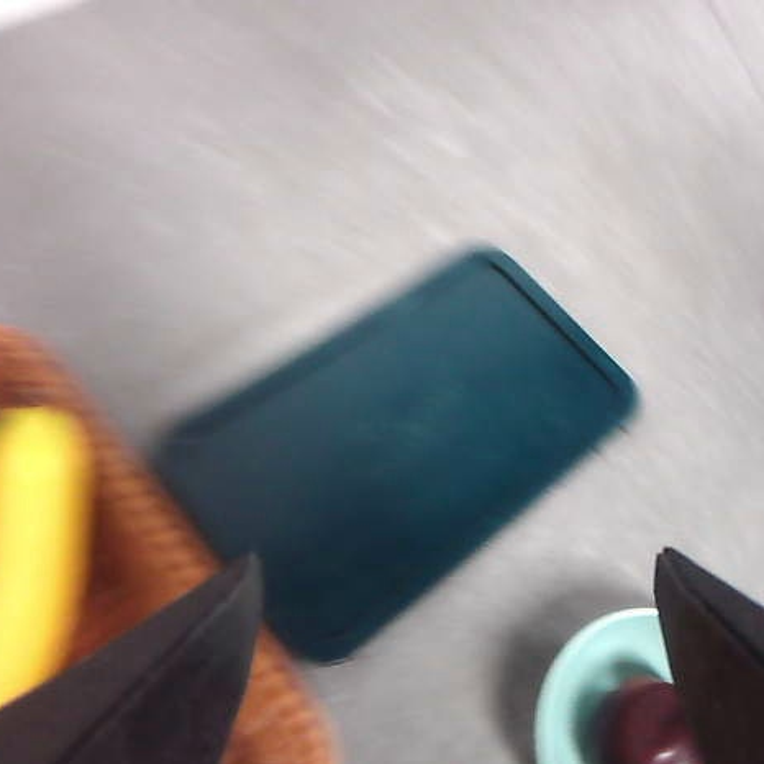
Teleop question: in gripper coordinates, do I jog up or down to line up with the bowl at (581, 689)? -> It's down in the gripper's frame.
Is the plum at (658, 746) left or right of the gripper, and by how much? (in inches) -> 3 inches to the right, more or less.
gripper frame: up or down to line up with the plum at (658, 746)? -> It's down.
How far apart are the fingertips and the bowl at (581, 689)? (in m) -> The gap is 0.31 meters.
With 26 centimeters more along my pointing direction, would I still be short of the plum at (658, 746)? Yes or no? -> no
